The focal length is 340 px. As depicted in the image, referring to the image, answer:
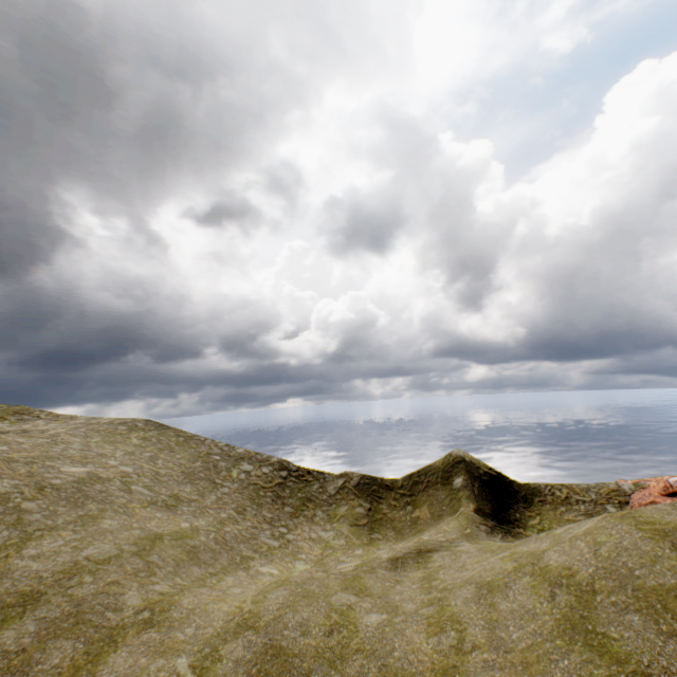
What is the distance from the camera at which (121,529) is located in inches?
609

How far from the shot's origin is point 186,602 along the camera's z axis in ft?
37.2

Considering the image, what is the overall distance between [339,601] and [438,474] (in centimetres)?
1958

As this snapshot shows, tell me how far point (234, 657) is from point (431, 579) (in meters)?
8.19

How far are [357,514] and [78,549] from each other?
1887 cm

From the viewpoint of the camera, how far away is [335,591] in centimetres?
1207

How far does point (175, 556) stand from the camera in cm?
1466

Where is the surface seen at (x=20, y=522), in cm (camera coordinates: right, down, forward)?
(-1285, 742, 1368)

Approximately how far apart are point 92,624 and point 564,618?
502 inches

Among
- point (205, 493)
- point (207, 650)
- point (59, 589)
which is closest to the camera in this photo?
point (207, 650)

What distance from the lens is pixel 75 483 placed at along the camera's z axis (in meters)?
18.0

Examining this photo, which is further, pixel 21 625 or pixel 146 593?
pixel 146 593

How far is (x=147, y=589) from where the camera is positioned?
38.5ft

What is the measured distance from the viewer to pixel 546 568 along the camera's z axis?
10.1 meters

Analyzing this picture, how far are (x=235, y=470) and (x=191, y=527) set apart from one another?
10592 millimetres

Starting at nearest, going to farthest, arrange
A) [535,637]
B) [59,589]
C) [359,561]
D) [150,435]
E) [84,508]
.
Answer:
1. [535,637]
2. [59,589]
3. [84,508]
4. [359,561]
5. [150,435]

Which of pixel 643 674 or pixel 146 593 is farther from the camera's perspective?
pixel 146 593

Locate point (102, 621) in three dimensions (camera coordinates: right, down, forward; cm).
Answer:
(-697, 834, 998)

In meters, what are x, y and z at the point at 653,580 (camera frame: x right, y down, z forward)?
(7.42, 5.70, 7.98)

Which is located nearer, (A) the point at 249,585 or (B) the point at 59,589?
(B) the point at 59,589

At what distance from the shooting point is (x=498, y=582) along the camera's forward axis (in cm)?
1076

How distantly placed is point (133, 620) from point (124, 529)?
654 centimetres

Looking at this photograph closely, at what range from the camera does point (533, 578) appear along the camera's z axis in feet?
33.2
